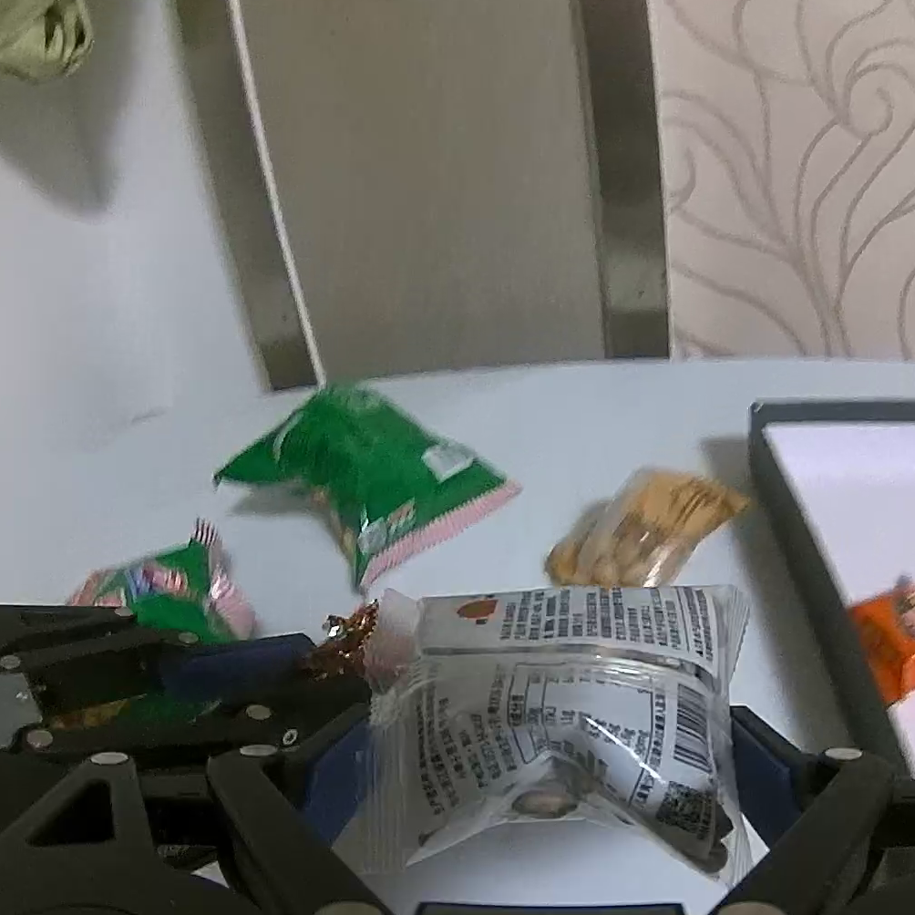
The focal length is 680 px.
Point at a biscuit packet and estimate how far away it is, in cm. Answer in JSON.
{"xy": [644, 532], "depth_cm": 28.2}
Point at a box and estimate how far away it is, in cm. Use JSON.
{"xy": [791, 497], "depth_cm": 27.2}
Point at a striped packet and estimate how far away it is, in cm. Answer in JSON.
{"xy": [169, 589], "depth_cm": 25.3}
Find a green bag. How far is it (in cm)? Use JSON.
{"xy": [361, 479], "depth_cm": 29.9}
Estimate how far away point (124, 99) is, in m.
0.442
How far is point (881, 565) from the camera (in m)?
0.290
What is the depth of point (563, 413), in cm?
42.9
